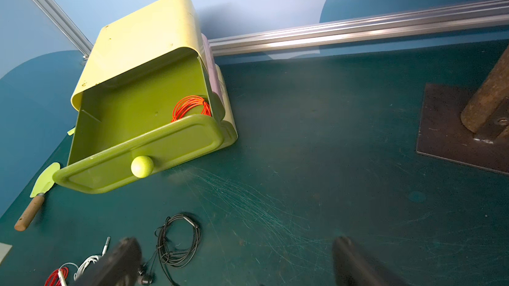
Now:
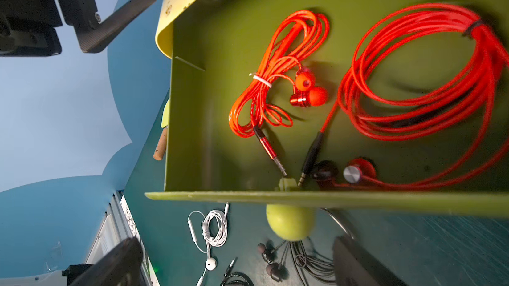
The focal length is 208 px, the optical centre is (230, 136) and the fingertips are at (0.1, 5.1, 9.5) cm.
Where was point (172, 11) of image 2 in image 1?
[86, 85]
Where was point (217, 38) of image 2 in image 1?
[111, 105]
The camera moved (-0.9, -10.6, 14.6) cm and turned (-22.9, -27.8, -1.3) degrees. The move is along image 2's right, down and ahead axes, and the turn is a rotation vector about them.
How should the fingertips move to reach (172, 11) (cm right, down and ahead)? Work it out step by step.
In image 1: (86, 85)
Lens distortion: small
With the camera's turn undone = (86, 85) rotated by (22.9, 27.8, 1.3) degrees = (195, -1)
Disparity in x = 195 − 172 = 23 px
Pixels from centre = 195 − 230 = -35 px
Depth = (focal length × move right − pixels from centre × move ahead) / disparity = (208 × (-0.9) − (-35) × 14.6) / 23 = (-187.2 − (-511)) / 23 = 323.8 / 23 = 14.1 cm
Right of the camera ≈ -4.0 cm
Down from the camera ≈ -7.9 cm
Offset = (right, down, depth) − fingertips = (-4.0, -7.9, 14.1) − (0.1, 5.1, 9.5) = (-4.1, -13.0, 4.6) cm
Would the fingertips close on that exact spot? no
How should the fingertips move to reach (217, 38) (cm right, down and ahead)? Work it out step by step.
In image 1: (111, 105)
Lens distortion: small, but non-square pixels can throw off triangulation
Depth by eye ≈ 18.8 cm
Right of the camera ≈ -1.2 cm
Down from the camera ≈ -8.3 cm
Offset = (right, down, depth) − fingertips = (-1.2, -8.3, 18.8) − (0.1, 5.1, 9.5) = (-1.3, -13.4, 9.3) cm
Would the fingertips close on that exact spot? no
